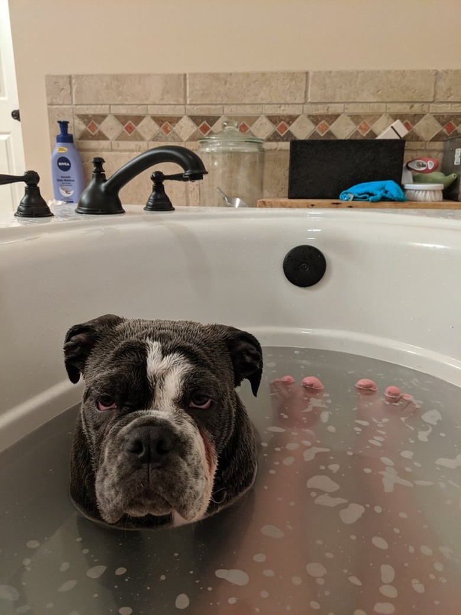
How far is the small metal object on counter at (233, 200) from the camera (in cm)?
149.9
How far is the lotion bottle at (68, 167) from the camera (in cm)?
161.0
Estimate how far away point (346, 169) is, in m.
1.44
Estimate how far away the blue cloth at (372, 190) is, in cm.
137.8
